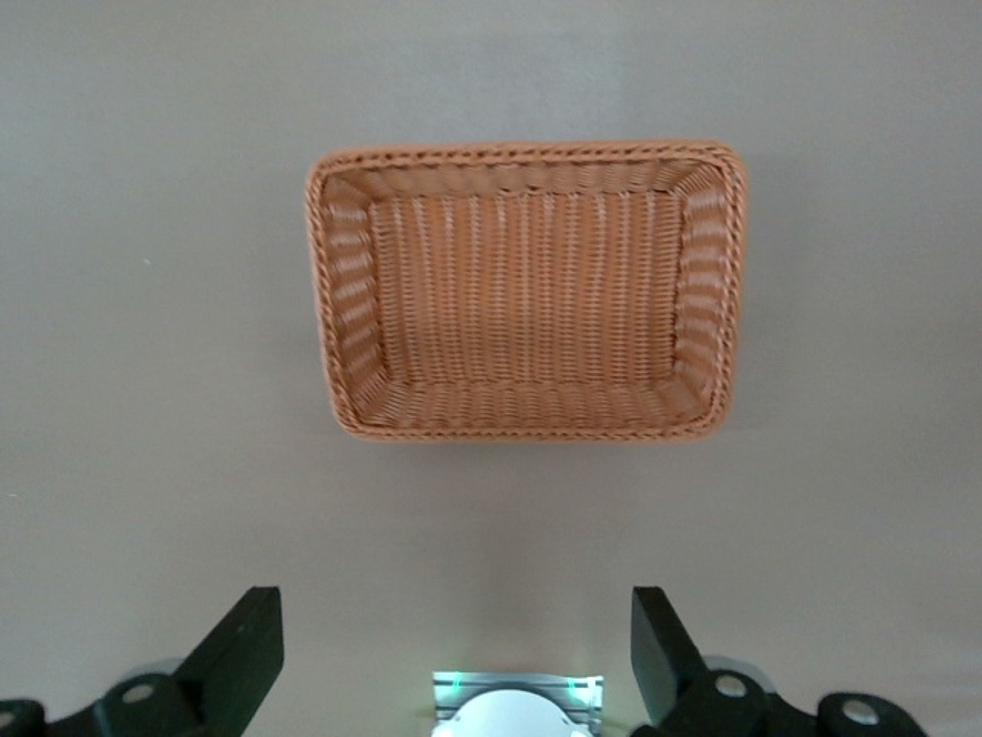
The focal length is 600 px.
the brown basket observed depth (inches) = 21.2
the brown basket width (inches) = 9.5
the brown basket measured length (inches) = 13.4
